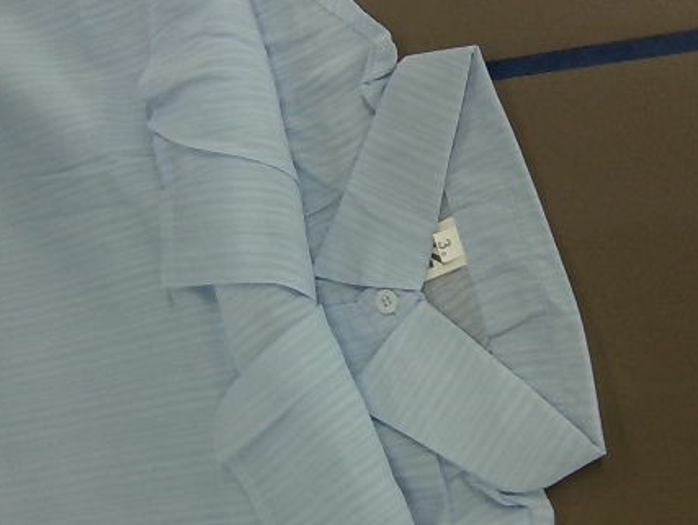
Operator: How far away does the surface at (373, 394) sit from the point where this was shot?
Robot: 35.9 centimeters
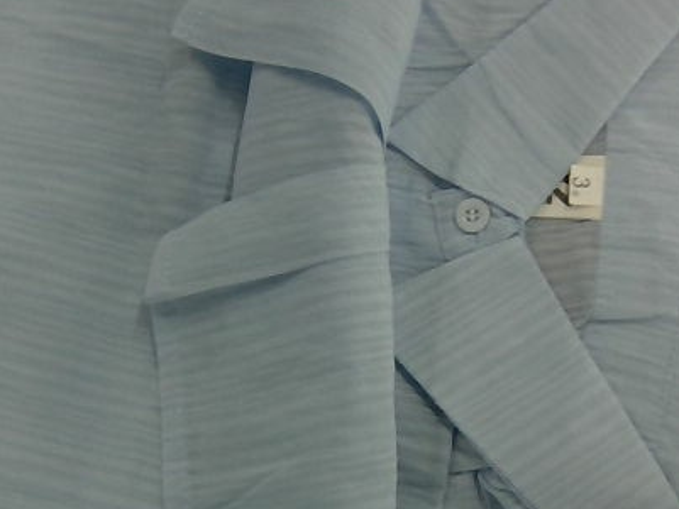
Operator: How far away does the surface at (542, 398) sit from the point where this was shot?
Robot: 25.3 centimeters
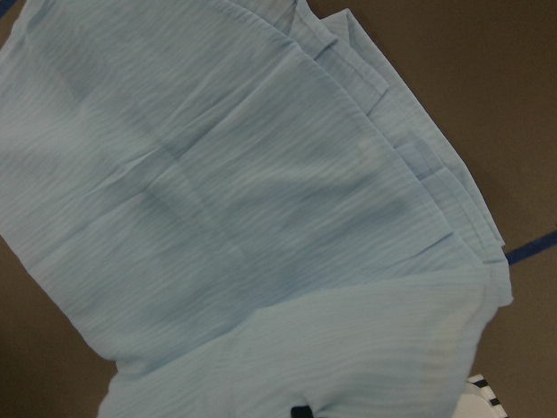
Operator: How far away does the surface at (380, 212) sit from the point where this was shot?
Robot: 31.9 centimeters
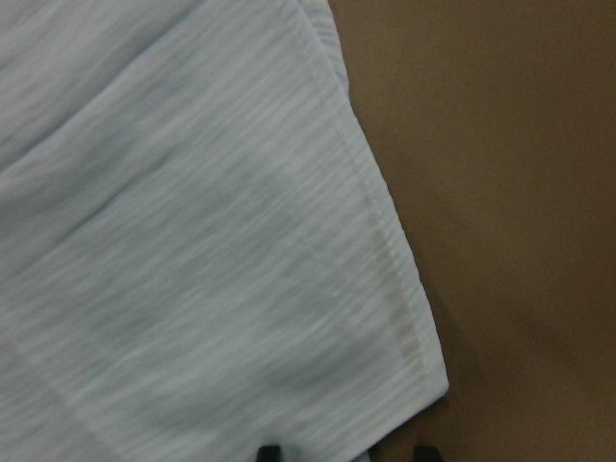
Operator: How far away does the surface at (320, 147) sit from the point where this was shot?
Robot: 14.8 centimeters
